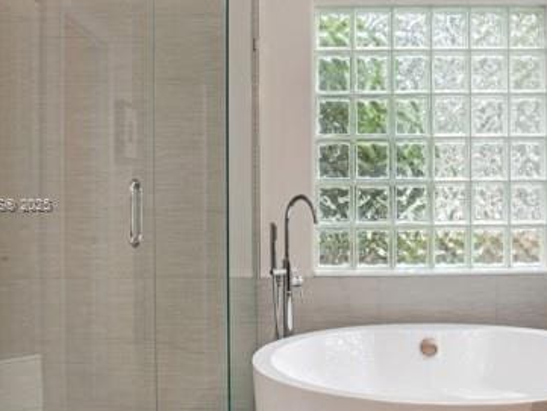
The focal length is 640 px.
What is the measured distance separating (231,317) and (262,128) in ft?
3.49

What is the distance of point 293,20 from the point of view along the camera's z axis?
10.3 feet

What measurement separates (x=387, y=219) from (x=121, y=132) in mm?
1367

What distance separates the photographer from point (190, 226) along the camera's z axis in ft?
8.12

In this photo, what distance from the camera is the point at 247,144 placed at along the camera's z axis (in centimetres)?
293

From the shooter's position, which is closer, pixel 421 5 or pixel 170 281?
pixel 170 281

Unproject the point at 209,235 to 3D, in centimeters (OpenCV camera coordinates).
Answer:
(-24, 12, 245)

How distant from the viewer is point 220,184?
96.2 inches

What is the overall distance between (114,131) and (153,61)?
308 mm

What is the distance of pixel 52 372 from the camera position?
101 inches

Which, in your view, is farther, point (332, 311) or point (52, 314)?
point (332, 311)

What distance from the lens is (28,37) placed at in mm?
2555

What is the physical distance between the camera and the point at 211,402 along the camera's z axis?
2.43 m

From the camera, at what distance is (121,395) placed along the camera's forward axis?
2.52m

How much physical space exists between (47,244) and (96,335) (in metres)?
0.40

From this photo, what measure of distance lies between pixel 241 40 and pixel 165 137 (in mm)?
636

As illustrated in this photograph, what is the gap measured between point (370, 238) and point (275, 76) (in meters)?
0.93

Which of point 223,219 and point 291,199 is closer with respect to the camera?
point 223,219

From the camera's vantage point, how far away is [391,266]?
10.3 ft

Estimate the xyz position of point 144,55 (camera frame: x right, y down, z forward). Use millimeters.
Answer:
(-492, -578, 2503)

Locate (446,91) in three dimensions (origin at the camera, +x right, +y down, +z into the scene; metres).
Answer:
(0.87, -0.57, 3.13)
